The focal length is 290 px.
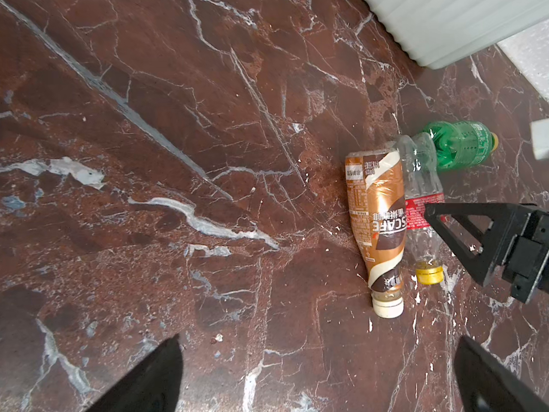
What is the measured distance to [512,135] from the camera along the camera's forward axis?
0.495m

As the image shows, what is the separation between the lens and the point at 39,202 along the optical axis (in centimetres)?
21.6

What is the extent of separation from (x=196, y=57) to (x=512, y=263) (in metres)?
0.307

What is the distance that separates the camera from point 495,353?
41.0 cm

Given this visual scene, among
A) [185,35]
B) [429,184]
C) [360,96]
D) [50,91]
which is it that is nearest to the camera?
[50,91]

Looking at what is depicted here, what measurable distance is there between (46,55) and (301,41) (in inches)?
8.60

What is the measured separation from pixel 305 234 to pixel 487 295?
0.341 metres

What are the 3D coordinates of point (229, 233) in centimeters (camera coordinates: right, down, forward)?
(-3.7, 2.2, 26.4)

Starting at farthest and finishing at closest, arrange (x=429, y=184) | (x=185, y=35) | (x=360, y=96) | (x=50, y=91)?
(x=360, y=96) > (x=429, y=184) > (x=185, y=35) > (x=50, y=91)

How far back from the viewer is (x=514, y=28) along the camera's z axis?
26.8cm

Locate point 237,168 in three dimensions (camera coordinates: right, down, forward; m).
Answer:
(-0.032, -0.033, 0.271)

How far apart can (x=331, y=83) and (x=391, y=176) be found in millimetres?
128

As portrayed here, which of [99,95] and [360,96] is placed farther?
[360,96]

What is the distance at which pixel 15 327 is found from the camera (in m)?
0.208

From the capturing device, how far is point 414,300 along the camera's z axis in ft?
1.141

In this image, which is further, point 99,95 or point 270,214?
point 270,214

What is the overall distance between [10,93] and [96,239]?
0.103 m

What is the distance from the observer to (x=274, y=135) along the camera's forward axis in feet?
0.945

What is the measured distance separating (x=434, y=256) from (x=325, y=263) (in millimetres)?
180

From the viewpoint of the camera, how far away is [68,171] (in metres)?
0.224

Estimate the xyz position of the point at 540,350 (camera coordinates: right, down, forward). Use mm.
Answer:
(480, 245, 467)

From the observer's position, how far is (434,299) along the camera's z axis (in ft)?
1.193

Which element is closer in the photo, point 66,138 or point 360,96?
point 66,138
